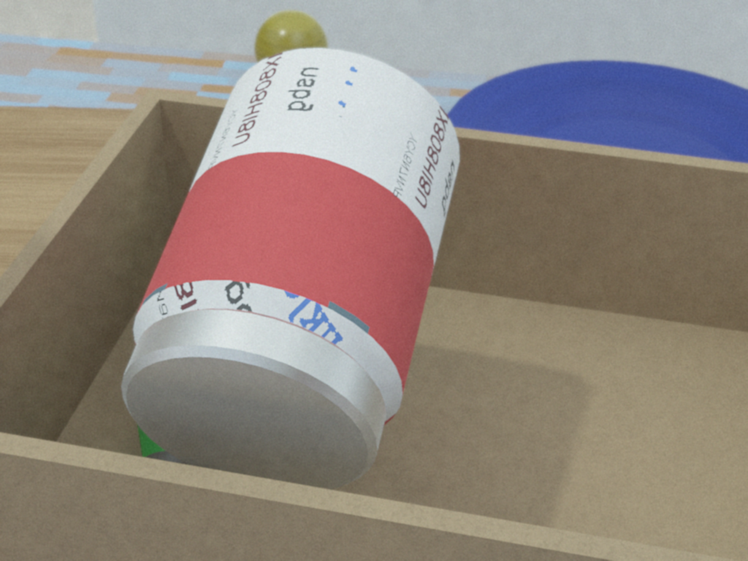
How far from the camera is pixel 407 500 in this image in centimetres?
39.0

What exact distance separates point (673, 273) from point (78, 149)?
0.293 meters

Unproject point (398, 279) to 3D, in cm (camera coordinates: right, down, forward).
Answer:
(0.7, 0.0, 31.4)

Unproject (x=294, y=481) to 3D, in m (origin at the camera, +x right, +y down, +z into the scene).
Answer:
(-0.022, 0.056, 0.326)

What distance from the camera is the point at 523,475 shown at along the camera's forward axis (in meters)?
0.400

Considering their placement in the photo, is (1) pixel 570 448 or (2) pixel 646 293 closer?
(1) pixel 570 448

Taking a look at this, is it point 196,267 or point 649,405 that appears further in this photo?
point 649,405

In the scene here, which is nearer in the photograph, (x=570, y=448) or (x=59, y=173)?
(x=570, y=448)

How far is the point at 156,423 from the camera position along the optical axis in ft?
1.041

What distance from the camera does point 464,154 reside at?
17.56 inches

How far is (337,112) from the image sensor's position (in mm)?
329

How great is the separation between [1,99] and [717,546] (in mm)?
427

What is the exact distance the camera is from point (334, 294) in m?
0.295

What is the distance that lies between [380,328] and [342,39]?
650mm

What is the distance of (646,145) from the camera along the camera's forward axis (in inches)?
22.94

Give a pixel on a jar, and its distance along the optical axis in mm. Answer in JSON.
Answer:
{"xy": [296, 272], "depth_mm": 294}

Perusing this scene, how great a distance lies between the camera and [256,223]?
0.996ft

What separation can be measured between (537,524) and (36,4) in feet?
8.839
